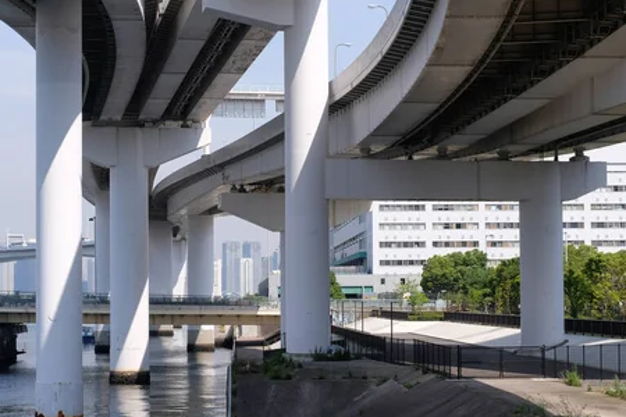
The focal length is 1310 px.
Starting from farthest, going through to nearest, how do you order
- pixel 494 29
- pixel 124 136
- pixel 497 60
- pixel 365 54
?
1. pixel 124 136
2. pixel 365 54
3. pixel 497 60
4. pixel 494 29

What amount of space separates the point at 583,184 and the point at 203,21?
18.5 meters

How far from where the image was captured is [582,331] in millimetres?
63530

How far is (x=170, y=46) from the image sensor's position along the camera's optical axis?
170 ft

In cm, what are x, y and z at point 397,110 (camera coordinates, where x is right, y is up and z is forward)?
(279, 325, 4338)

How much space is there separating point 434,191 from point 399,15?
15113mm

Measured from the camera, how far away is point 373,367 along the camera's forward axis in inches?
1693

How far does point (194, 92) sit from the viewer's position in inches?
2484

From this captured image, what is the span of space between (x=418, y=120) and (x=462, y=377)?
12.8 metres

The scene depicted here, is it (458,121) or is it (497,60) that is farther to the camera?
(458,121)

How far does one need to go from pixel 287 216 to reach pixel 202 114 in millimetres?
22780

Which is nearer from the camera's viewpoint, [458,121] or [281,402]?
[281,402]

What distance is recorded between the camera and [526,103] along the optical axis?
41697 mm

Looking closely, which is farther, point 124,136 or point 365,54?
point 124,136

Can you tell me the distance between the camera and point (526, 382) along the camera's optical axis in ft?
111

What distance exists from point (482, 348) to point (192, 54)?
1676 cm

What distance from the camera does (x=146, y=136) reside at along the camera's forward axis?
70.4 meters

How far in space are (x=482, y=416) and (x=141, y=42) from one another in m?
24.8

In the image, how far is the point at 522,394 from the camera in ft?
97.9

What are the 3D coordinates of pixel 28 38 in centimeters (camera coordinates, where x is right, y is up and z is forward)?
(-1005, 602, 4615)

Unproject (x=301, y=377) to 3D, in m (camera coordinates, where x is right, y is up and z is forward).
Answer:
(-0.37, -5.31, 40.91)

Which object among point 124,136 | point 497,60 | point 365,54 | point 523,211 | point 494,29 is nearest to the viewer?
point 494,29

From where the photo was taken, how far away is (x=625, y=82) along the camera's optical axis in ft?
120
